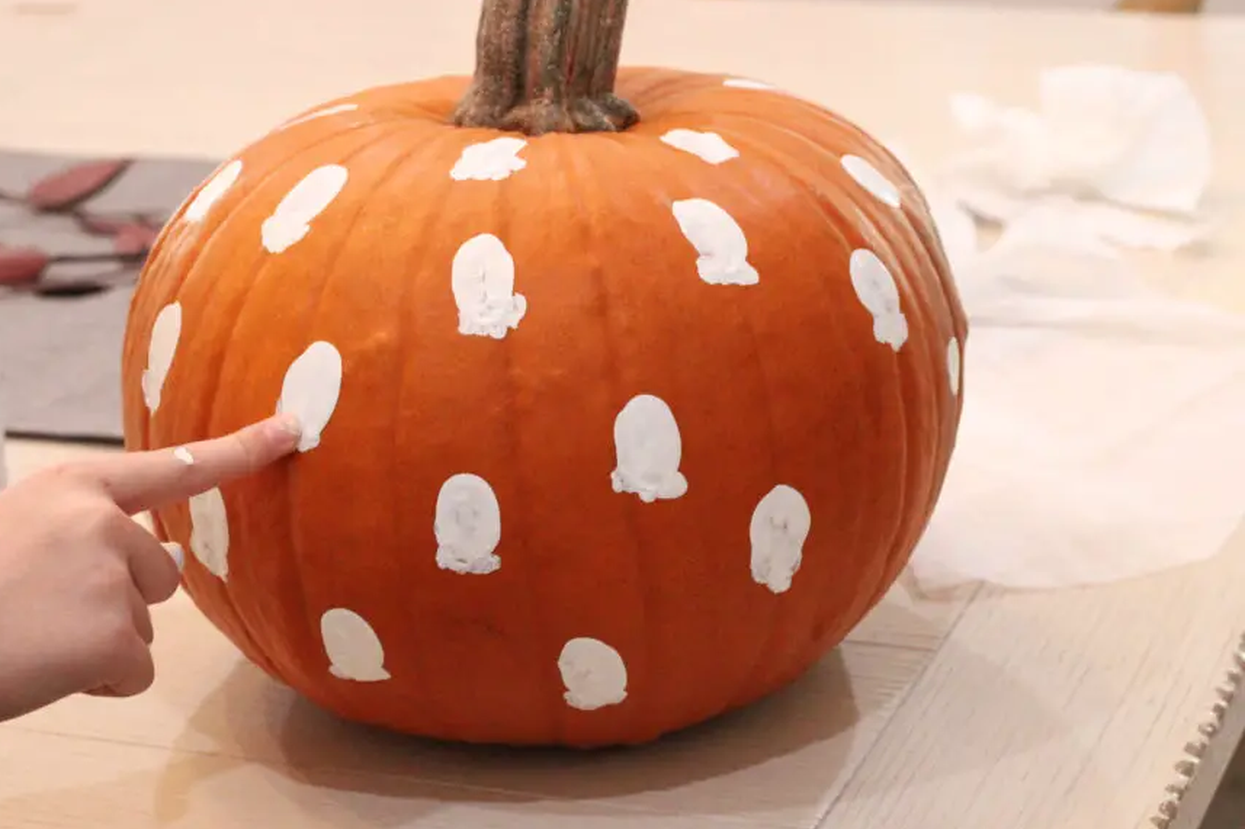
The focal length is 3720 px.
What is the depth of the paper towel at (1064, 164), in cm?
184.6
